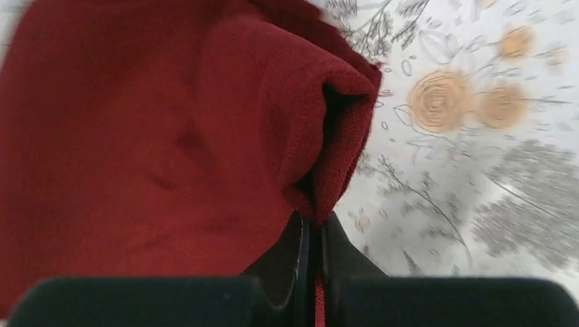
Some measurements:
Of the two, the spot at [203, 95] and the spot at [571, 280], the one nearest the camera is the spot at [203, 95].
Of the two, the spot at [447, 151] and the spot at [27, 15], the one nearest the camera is the spot at [27, 15].
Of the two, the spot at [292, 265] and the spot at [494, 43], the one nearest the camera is the spot at [292, 265].
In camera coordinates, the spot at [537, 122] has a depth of 24.6 cm.
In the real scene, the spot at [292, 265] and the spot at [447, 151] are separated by 19.4 cm, point to point.
